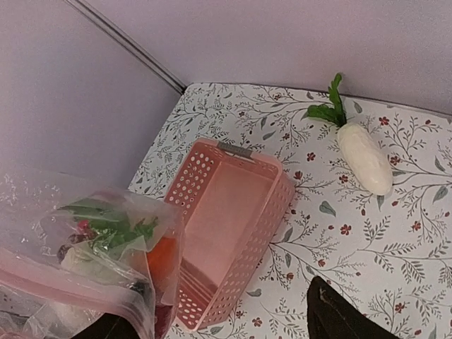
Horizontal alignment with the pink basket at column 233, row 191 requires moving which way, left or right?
right
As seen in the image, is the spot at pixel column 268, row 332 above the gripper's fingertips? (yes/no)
no
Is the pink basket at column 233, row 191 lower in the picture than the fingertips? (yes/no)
no
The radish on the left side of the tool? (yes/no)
no
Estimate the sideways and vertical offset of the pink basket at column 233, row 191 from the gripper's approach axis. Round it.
0.01 m right, 0.15 m down
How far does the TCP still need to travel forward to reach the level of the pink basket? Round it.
0.34 m
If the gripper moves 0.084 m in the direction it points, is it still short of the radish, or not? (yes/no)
yes
